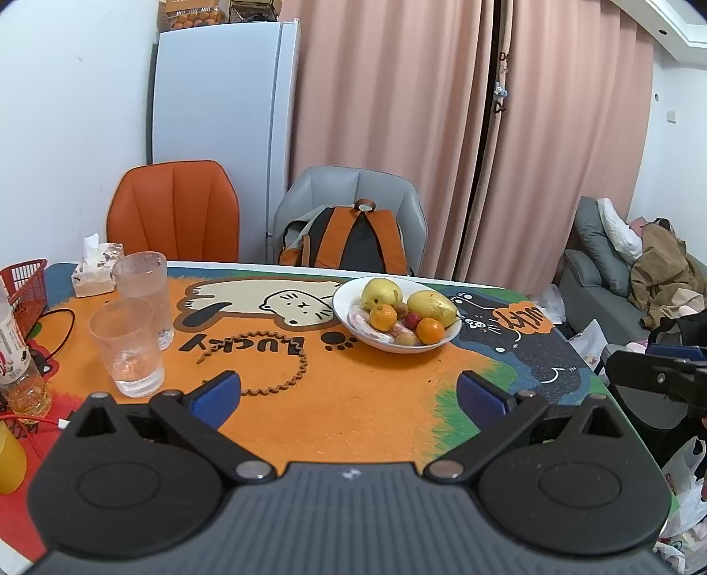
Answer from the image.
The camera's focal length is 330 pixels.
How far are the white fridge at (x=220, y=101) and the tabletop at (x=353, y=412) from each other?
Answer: 45.0 inches
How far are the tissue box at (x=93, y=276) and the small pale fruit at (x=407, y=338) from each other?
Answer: 22.5 inches
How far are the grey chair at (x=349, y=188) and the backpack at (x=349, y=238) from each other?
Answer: 8.8 inches
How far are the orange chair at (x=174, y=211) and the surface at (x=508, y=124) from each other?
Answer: 66.1 inches
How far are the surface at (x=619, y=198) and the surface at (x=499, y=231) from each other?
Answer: 48.6 inches
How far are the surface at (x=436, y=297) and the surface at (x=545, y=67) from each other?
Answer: 71.6 inches
